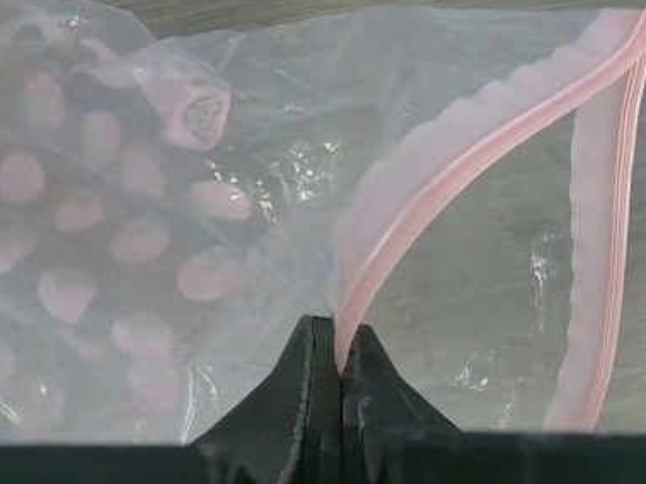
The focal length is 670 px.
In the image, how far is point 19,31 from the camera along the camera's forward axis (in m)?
0.338

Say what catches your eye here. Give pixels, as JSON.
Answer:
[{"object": "zipper", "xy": [486, 142]}]

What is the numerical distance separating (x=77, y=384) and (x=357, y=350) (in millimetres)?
272

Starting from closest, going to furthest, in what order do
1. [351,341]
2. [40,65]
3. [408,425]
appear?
[408,425] → [351,341] → [40,65]

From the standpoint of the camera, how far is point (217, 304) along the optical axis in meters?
0.358

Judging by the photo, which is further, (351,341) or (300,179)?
(300,179)

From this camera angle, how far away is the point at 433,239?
14.50 inches

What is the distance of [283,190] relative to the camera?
1.162 ft

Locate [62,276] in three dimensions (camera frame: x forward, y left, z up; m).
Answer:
(0.348, 0.134, -0.018)

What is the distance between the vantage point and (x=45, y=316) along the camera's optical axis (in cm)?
34.9

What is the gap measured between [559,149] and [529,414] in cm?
15.4

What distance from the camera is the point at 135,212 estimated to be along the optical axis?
0.348 m

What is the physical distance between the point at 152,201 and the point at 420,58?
16.0 cm

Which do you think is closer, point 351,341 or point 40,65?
point 351,341

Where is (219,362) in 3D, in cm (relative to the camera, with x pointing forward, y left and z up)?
(36.3, 5.6, -6.5)

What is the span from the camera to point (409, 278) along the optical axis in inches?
14.62

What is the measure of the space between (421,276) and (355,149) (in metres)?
0.080

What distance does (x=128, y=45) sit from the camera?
1.125 ft
